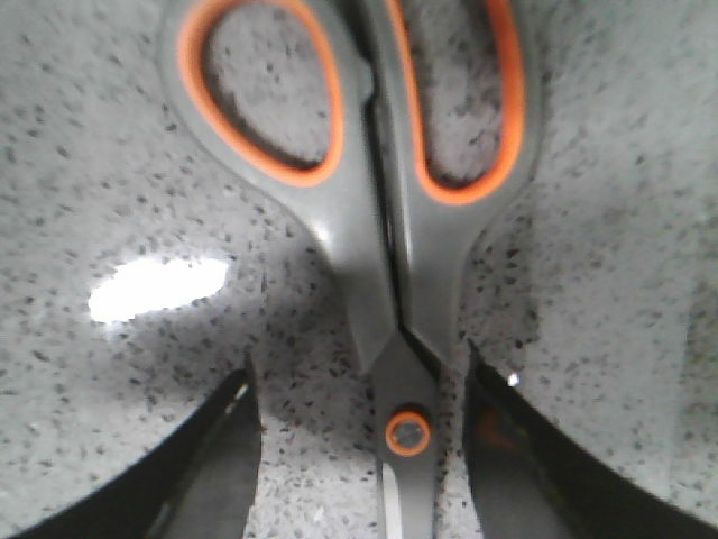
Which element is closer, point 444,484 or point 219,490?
point 219,490

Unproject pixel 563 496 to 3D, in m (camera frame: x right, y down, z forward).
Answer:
(0.025, 0.030, 0.070)

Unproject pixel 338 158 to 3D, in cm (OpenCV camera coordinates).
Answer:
(-0.5, -2.1, 11.6)

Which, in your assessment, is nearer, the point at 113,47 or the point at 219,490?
the point at 219,490

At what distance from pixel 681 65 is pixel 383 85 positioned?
0.07 meters

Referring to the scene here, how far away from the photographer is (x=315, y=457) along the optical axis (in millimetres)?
138

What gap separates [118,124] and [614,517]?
0.386 ft

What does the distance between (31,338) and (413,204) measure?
3.65 inches

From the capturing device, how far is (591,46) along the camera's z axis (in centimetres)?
12.7

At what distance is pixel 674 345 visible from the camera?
140 millimetres

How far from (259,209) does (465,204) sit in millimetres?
47

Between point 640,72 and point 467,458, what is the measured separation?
9.6 cm

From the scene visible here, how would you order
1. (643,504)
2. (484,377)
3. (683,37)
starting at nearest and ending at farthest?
(643,504) < (484,377) < (683,37)

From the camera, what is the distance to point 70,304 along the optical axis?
0.13 meters

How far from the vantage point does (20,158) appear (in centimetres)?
12.2

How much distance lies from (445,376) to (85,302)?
0.285 ft

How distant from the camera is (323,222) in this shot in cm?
11.9

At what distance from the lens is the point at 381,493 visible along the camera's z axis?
135 millimetres

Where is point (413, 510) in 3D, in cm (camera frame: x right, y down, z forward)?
(1.2, 6.2, 13.5)

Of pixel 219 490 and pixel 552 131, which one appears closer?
pixel 219 490

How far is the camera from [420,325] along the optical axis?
125 millimetres

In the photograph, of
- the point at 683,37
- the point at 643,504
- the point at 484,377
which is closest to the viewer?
the point at 643,504

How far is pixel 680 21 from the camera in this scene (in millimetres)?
128
